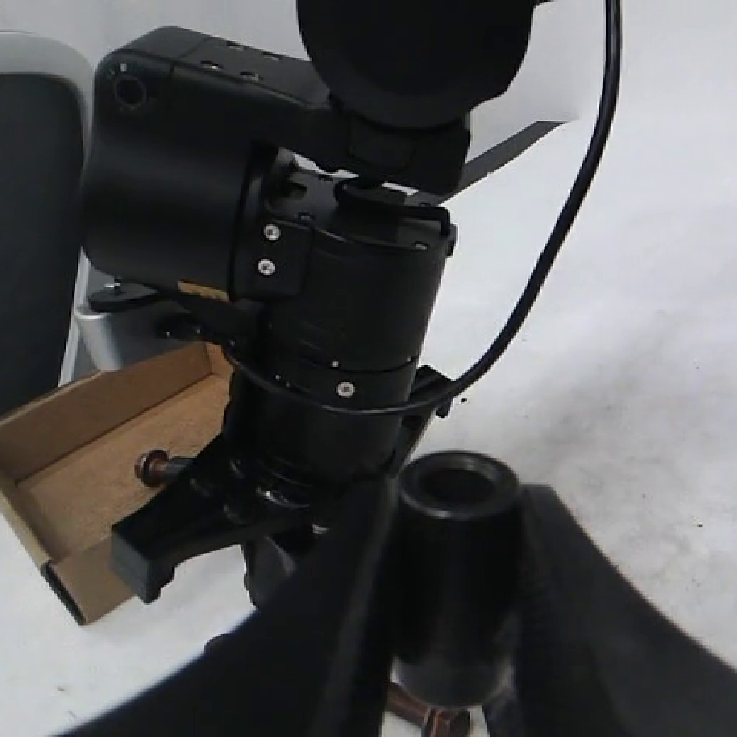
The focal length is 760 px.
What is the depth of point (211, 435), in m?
0.463
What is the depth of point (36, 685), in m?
0.329
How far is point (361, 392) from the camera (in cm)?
25.0
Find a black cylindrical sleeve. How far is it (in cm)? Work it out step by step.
Location: (455, 532)
Edges: (456, 707), (460, 453)
Size in the image = sqrt((460 - 456)^2 + (707 - 453)^2) = 254 px
Real size ≈ 3.7 cm
Distance = focal length * real size / size in the image = 760 * 3.7 / 254 = 11.1 cm
